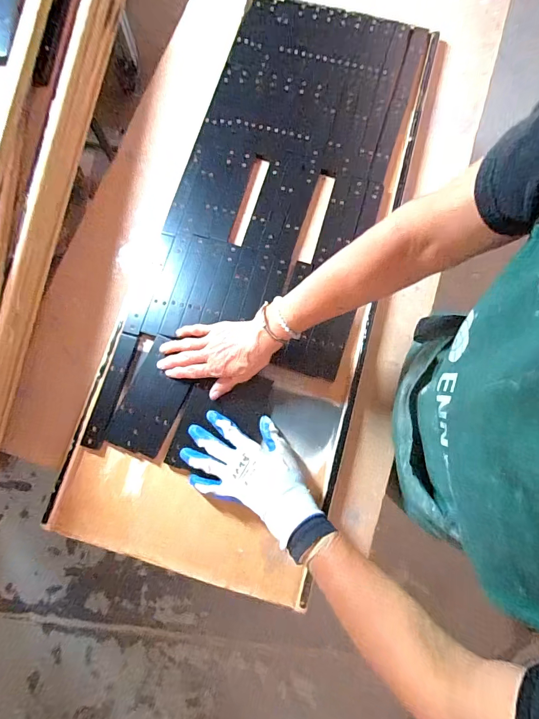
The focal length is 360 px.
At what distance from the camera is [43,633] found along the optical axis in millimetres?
1230

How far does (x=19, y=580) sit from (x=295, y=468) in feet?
4.676

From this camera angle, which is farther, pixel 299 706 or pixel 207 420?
pixel 299 706

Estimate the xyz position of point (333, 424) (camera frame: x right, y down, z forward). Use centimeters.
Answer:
(10.2, 10.4, 57.0)

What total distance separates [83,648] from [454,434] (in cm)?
158.5

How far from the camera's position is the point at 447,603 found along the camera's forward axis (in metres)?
1.227

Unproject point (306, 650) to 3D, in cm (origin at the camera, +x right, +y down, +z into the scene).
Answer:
(13.3, 105.8, 129.6)

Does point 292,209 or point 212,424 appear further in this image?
point 292,209

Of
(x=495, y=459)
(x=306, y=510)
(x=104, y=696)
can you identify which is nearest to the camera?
(x=495, y=459)

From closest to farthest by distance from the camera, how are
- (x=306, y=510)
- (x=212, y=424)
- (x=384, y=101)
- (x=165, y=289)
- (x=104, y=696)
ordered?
(x=306, y=510)
(x=212, y=424)
(x=165, y=289)
(x=384, y=101)
(x=104, y=696)

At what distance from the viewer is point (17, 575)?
4.299 feet

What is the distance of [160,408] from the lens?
1.860 ft

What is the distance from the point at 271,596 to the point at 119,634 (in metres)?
1.074

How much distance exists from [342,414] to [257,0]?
88.2 cm

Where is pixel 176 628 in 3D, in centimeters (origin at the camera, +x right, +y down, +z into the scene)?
(-33.4, 96.0, 126.7)

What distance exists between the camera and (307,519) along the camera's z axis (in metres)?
0.437

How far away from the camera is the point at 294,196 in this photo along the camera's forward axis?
64.9 centimetres

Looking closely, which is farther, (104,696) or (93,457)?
(104,696)

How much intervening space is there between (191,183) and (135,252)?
165 mm

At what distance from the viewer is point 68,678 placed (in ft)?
3.986

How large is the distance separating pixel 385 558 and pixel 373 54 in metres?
1.511

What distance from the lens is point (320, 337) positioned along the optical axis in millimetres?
580

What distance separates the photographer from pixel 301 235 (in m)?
0.631
